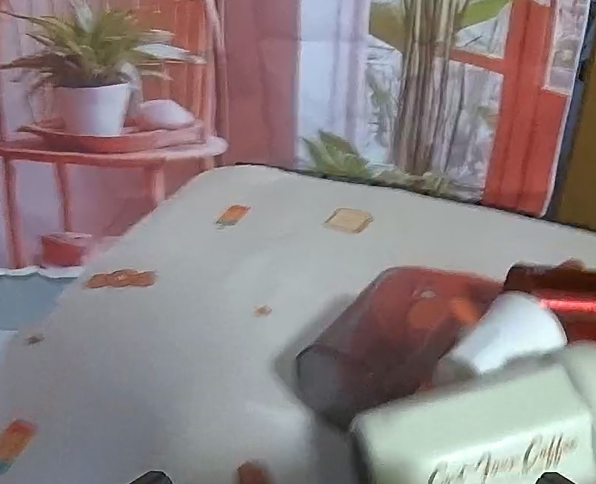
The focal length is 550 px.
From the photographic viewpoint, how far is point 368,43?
0.731 m

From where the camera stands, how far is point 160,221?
21.97 inches

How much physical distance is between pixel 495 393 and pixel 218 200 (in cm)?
41.2

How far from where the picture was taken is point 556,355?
257 millimetres

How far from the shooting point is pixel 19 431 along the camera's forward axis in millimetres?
316

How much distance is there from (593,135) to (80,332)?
67.9 cm

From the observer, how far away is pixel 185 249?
0.508 metres

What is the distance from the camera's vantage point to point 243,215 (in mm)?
564

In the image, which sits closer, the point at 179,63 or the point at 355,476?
the point at 355,476

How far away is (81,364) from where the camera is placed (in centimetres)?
37.3

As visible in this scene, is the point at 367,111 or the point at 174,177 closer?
the point at 367,111

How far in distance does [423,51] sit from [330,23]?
0.131m

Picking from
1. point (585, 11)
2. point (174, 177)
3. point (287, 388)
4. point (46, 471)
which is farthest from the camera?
point (174, 177)

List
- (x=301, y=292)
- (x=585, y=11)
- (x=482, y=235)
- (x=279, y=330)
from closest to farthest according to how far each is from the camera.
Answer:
(x=279, y=330)
(x=301, y=292)
(x=482, y=235)
(x=585, y=11)

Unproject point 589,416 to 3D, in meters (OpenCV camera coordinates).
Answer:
(0.136, 0.078, 0.224)

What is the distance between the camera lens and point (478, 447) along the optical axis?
222 mm

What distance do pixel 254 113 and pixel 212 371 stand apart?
52.9 centimetres

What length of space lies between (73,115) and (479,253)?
68.0 centimetres

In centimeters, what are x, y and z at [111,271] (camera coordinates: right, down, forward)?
(-16.7, 2.2, 47.7)

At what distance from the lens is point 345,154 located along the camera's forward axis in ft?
2.688

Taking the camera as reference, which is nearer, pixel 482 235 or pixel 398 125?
pixel 482 235

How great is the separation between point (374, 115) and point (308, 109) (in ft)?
0.316

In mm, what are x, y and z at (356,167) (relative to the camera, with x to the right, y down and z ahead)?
(85, -113, 828)
